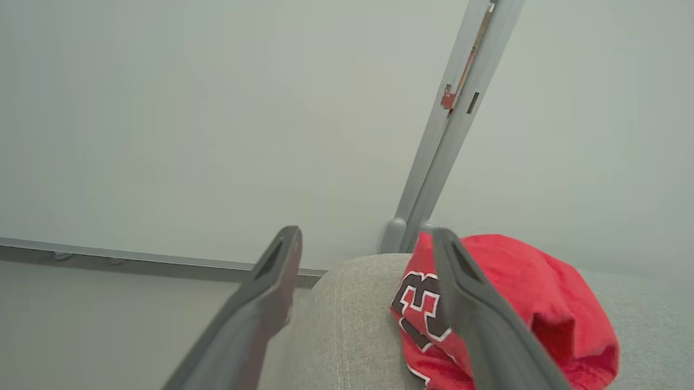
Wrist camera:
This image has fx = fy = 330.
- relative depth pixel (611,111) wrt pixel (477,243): 13.3 in
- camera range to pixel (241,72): 19.7 in
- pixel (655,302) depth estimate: 14.7 in
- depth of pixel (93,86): 19.2 in
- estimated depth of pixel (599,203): 27.0 in
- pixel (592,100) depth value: 22.4 in
